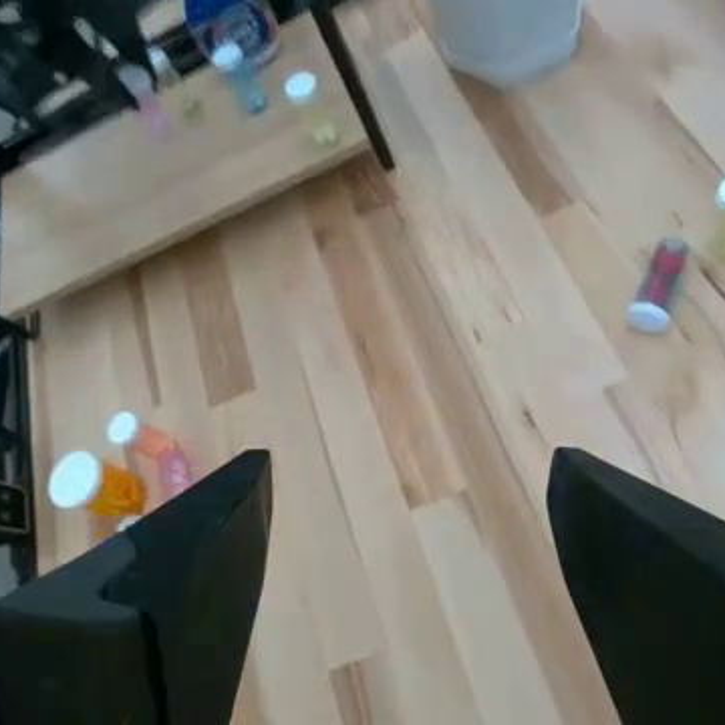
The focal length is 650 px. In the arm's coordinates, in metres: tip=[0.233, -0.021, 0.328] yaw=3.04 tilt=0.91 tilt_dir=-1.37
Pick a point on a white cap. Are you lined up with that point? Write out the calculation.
White cap: at (77, 472)
Going straight down, the gripper lands at: (569, 649)
Gap right in the picture ≈ -0.333 m
Gap up in the picture ≈ 0.126 m
Picture right, in the arm's axes = (cos(yaw), sin(yaw)) = (cos(3.04), sin(3.04)) = (-0.995, 0.101)
Picture up, in the arm's axes = (-sin(yaw), cos(yaw)) = (-0.101, -0.995)
Move = gap right × picture right + gap up × picture up = -0.333 × (-0.995, 0.101) + 0.126 × (-0.101, -0.995) = (0.319, -0.159) m
Goal = tip + move = (0.233, -0.021) + (0.319, -0.159) = (0.552, -0.180) m
Distance to move = √(0.319² + (-0.159)²) = 0.356 m
Lined up (within 0.02 m)? 0.356 ≥ 0.02, so no
